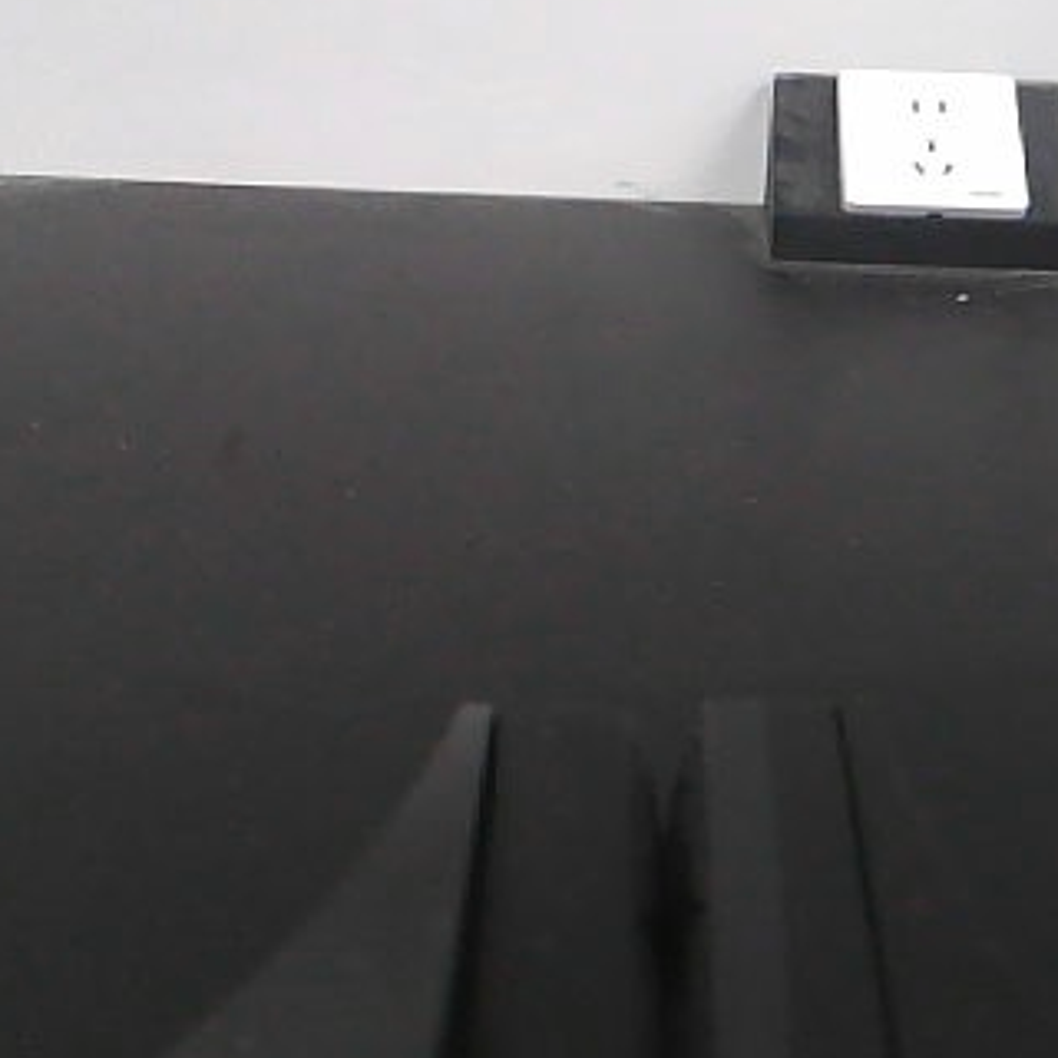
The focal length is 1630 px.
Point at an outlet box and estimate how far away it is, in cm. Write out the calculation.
Pixel: (927, 143)
Endpoints: (841, 143), (1019, 143)
Size in the image = 1019 - 841 = 178 px
Physical size ≈ 8.4 cm
Depth = focal length × physical size / size in the image = 1630 × 8.4 / 178 = 76.9 cm
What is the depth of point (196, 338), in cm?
64.7
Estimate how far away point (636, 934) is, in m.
0.093
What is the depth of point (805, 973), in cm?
8.7
